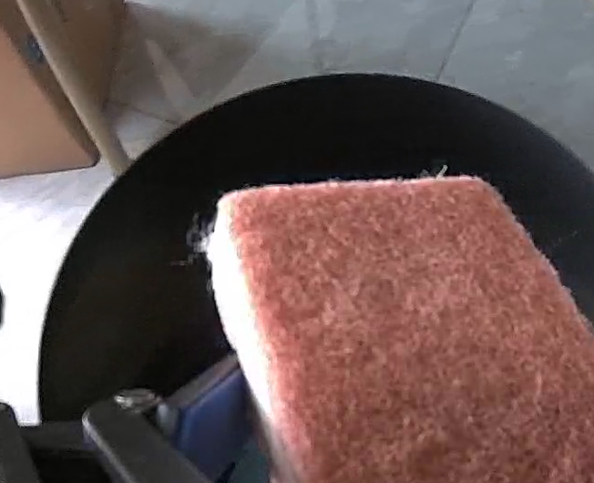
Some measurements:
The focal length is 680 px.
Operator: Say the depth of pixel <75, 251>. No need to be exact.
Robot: Roughly 25 cm from the viewpoint.
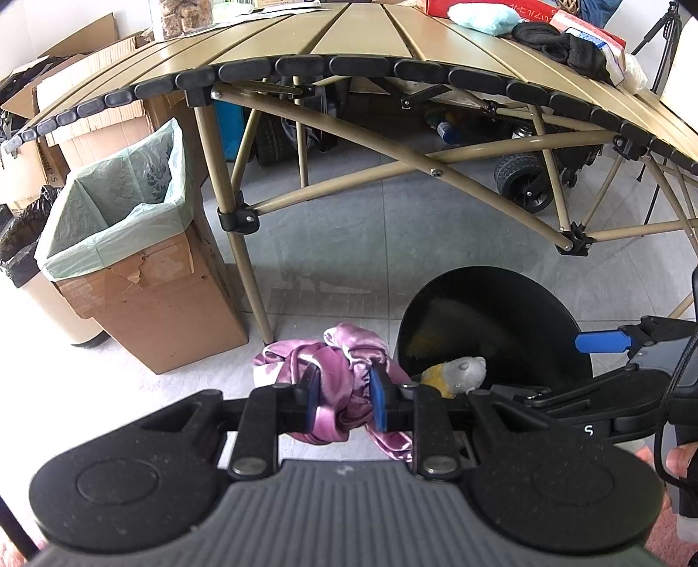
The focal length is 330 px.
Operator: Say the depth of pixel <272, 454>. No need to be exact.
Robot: Roughly 6 cm from the viewpoint.
